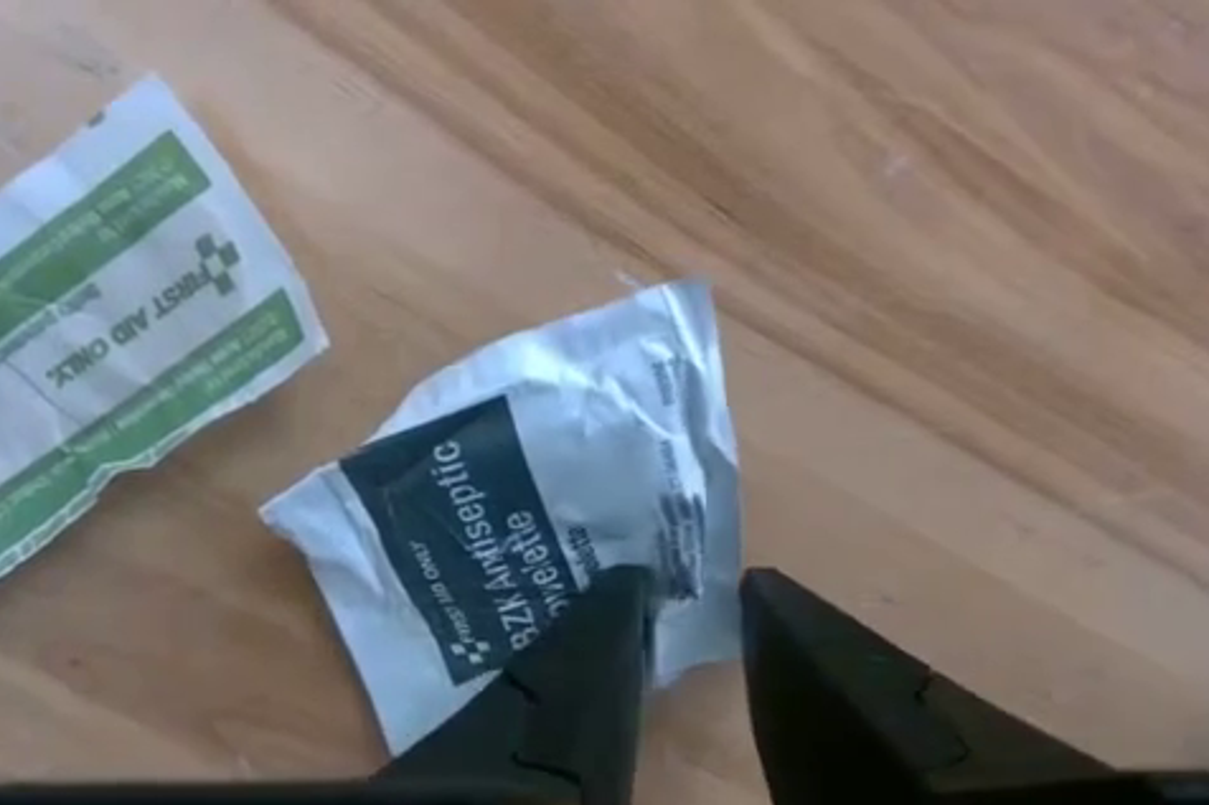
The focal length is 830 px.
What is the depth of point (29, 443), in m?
0.091
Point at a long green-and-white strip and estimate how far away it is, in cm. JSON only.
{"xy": [24, 359], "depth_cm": 8.8}
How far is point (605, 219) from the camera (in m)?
0.088
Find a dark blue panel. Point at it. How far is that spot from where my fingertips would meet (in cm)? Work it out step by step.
Where the fingertips would meet: pixel (700, 598), depth ≈ 10.9 cm
Dark blue panel: pixel (532, 544), depth ≈ 9.3 cm
Ahead = object depth − fingertip depth = 9.3 − 10.9 = -1.6 cm
Right of the fingertips ≈ -2.0 cm
Down from the fingertips ≈ -0.9 cm
Total distance = √(ahead² + right² + down²) = √((-1.6)² + (-2.0)² + (-0.9)²) = 2.7 cm
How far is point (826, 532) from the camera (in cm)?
9.9
